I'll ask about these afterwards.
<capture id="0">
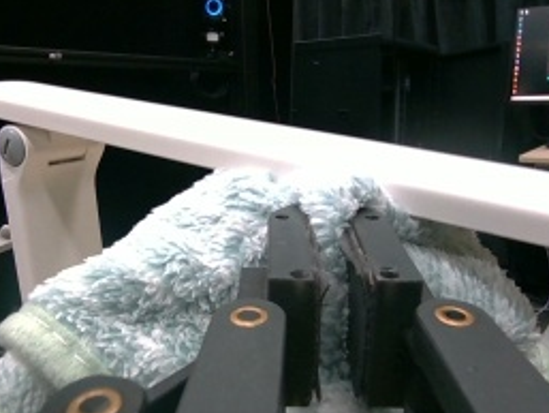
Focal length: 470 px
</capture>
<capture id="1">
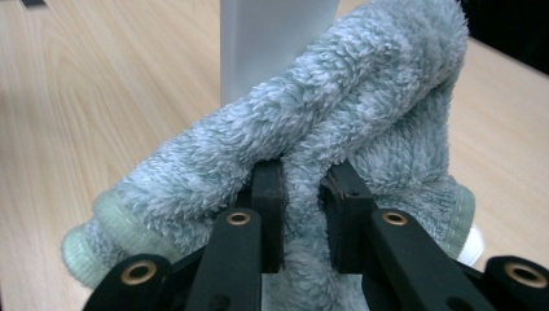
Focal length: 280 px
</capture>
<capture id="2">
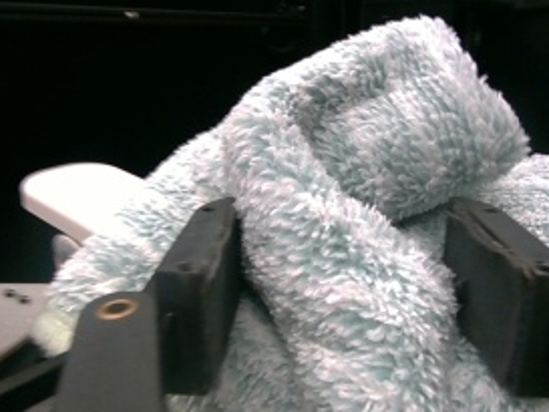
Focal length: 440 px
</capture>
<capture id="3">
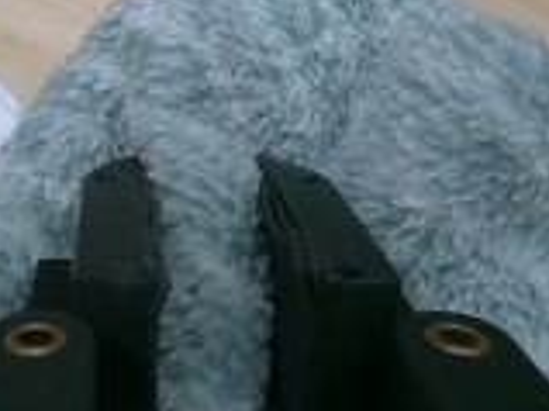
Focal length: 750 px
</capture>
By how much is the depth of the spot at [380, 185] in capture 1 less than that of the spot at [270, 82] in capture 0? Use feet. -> 5.6 feet.
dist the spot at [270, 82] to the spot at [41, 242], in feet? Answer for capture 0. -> 5.5 feet.
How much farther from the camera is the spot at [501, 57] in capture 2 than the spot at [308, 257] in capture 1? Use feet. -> 6.0 feet.
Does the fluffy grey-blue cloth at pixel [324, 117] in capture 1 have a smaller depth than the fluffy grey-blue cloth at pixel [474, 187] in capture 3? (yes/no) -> Yes.
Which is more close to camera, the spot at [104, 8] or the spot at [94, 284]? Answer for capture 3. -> The spot at [94, 284].
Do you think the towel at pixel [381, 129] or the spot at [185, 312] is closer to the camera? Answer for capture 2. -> The spot at [185, 312].
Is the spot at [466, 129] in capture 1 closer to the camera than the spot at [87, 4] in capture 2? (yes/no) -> Yes.
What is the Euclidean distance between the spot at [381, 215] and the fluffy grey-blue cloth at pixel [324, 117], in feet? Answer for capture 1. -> 0.1 feet.
